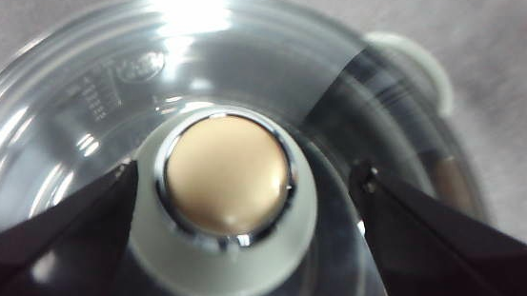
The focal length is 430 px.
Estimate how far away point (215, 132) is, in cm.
14.6
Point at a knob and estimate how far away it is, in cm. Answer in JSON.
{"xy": [227, 185], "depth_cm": 13.7}
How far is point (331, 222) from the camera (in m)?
0.28
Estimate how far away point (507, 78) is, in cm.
40.7
